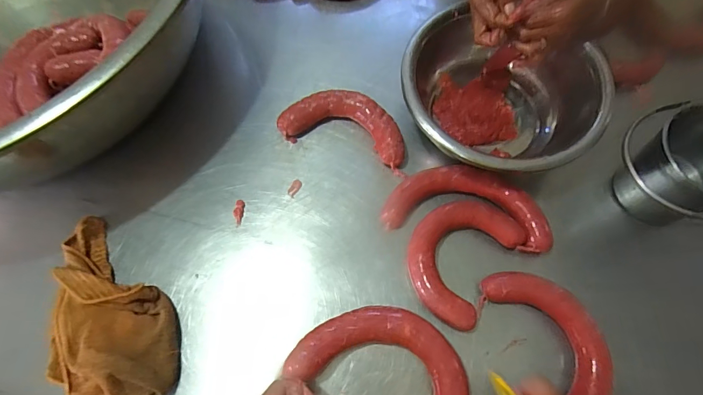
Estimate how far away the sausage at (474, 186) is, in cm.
58.2
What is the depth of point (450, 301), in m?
0.53
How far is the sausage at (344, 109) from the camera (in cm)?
63.2
